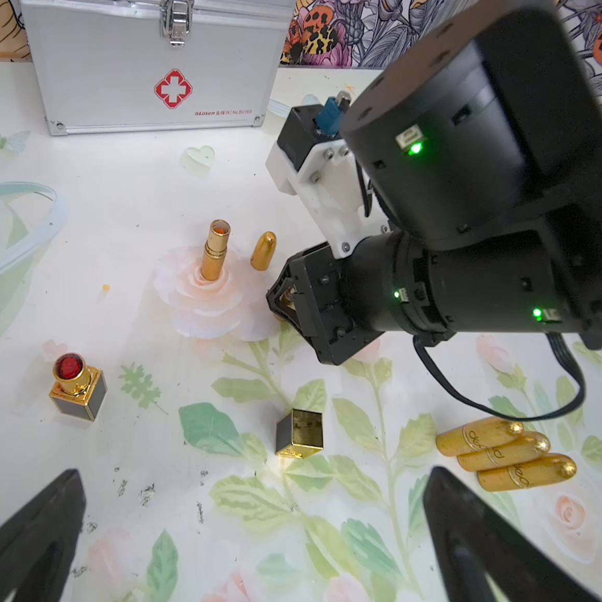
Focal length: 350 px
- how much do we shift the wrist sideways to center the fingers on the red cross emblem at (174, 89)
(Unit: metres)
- Left 0.091 metres
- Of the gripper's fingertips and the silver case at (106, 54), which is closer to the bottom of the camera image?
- The gripper's fingertips
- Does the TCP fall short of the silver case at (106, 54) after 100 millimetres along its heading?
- Yes
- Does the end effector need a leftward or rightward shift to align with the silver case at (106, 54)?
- Left
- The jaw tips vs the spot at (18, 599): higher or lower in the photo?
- Higher
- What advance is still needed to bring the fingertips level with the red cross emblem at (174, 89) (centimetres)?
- About 36.7 centimetres
